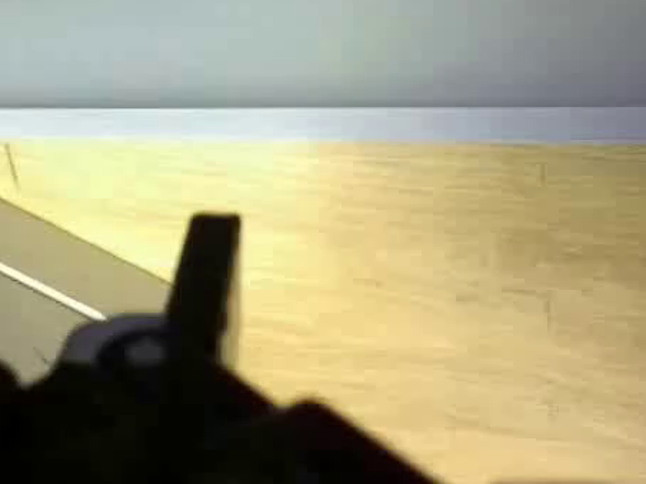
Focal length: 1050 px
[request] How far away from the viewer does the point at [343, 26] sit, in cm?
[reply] The camera is 49.7 centimeters from the point at [343, 26].
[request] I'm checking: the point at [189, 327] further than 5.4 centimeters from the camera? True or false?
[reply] true
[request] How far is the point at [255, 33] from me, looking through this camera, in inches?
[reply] It's about 19.6 inches away.
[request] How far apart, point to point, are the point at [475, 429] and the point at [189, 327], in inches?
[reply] Approximately 13.5 inches.
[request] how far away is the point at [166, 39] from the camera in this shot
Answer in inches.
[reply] It's 19.8 inches away.
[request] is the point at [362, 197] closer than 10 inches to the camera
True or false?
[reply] false
